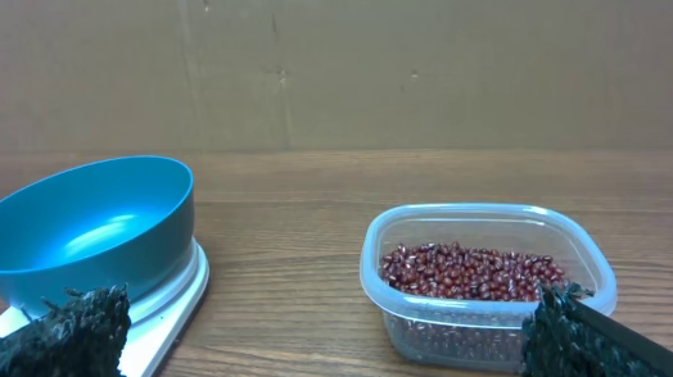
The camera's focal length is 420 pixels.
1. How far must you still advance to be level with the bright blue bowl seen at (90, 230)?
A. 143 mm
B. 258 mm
B
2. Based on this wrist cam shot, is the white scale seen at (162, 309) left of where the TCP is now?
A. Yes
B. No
A
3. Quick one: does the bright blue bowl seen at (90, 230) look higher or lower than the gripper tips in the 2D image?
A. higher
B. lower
A
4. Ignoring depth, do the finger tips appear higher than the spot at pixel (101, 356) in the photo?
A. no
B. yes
B
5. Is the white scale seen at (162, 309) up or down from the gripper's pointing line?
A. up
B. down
B
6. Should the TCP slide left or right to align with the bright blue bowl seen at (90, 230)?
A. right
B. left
B
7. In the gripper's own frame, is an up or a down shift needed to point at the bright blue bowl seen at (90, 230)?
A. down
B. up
A
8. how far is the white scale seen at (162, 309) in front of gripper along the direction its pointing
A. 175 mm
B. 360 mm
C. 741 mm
A
